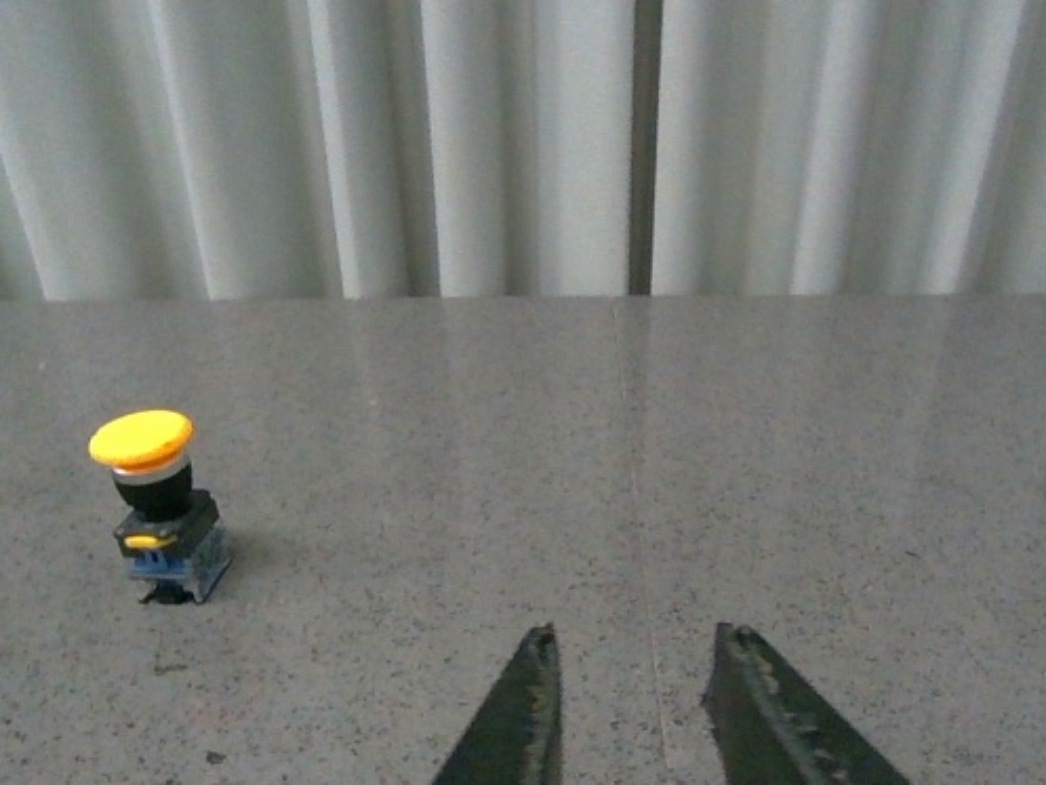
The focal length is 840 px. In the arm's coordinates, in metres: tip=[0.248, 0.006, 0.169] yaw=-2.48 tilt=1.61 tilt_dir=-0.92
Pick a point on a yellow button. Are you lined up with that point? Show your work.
Yellow button: pixel (156, 499)
Spot straight below the gripper: below the image
Offset right in the image ≈ -0.163 m
Offset up in the image ≈ 0.208 m
Image right, in the arm's axes = (cos(yaw), sin(yaw)) = (cos(-2.48), sin(-2.48)) = (-0.789, -0.614)
Image up, in the arm's axes = (-sin(yaw), cos(yaw)) = (0.614, -0.789)
Move = offset right · image right + offset up · image up = -0.163 · (-0.789, -0.614) + 0.208 · (0.614, -0.789) = (0.256, -0.064) m
New position = tip + move = (0.248, 0.006) + (0.256, -0.064) = (0.504, -0.058) m
Length of the move = √(0.256² + (-0.064)²) = 0.264 m
Lined up (within 0.02 m)? 0.264 ≥ 0.02, so no
